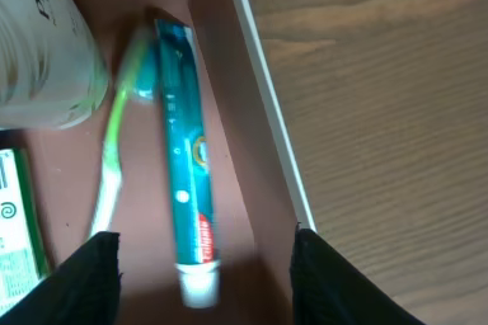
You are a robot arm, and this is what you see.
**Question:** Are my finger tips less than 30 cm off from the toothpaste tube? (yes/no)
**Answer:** yes

